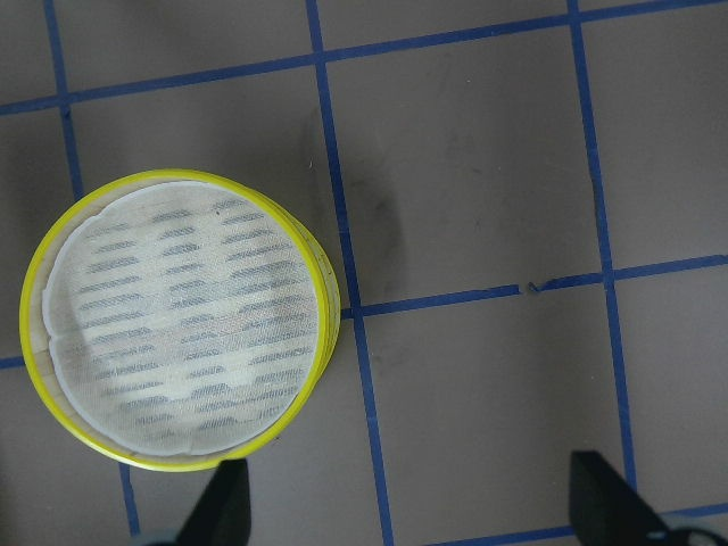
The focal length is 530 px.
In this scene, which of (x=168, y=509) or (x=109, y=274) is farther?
(x=168, y=509)

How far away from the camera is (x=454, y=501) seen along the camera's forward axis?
50.4 centimetres

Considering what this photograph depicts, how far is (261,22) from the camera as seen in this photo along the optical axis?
0.483m

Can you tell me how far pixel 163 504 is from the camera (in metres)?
0.508

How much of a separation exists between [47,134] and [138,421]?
0.287m

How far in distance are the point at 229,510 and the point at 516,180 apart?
424 mm

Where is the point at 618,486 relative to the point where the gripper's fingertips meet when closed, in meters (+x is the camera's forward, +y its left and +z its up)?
(-0.036, -0.047, 0.009)

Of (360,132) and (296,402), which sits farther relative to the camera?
(360,132)

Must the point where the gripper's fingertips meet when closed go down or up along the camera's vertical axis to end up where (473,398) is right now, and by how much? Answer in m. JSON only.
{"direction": "down", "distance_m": 0.062}

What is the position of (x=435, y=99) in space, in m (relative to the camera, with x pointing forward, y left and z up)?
(0.485, -0.059, 0.157)

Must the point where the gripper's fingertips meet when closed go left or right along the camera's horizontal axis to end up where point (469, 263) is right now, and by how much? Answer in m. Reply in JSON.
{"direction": "right", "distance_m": 0.081}

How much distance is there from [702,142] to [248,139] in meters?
0.420

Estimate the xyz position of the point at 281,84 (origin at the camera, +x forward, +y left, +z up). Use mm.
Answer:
(485, 83, 171)

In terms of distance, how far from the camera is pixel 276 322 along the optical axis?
405mm

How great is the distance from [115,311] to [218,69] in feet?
0.780

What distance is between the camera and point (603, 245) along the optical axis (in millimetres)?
490

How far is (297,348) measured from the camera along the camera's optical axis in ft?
1.326

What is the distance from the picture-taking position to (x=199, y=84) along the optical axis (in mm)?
486

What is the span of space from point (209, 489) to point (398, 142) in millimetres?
404

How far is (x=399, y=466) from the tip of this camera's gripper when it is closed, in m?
0.367

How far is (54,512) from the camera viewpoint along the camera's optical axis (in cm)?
50.9

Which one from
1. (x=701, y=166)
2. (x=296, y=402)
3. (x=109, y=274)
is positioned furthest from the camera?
(x=701, y=166)

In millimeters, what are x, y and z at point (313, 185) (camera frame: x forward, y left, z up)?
(490, 54, 78)

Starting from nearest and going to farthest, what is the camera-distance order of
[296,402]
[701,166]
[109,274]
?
[296,402] → [109,274] → [701,166]

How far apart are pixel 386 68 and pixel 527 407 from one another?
1.127 feet

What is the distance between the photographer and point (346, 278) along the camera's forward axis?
49.4 centimetres
